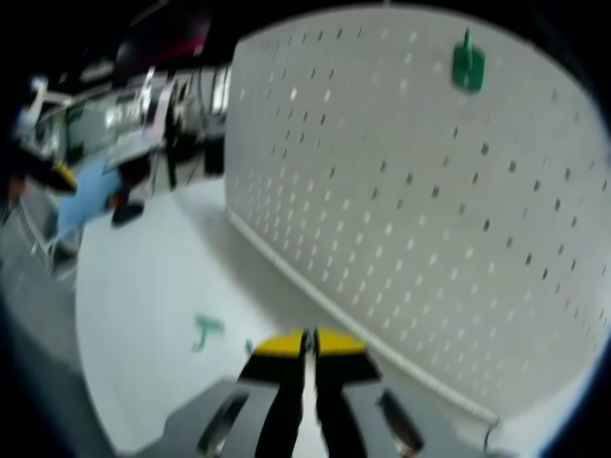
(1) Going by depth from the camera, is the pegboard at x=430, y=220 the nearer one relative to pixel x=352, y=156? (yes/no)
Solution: yes
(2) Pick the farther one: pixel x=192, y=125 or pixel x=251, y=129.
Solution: pixel x=192, y=125
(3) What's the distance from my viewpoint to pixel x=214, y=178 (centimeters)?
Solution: approximately 58.1 cm
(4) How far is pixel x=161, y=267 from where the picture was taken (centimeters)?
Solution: approximately 27.3 cm
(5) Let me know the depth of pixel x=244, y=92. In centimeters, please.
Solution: approximately 25.6 cm
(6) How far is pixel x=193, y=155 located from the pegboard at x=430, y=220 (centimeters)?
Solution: approximately 409.0 cm
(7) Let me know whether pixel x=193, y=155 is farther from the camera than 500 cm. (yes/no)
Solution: no
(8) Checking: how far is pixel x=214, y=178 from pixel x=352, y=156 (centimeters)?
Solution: approximately 54.2 cm
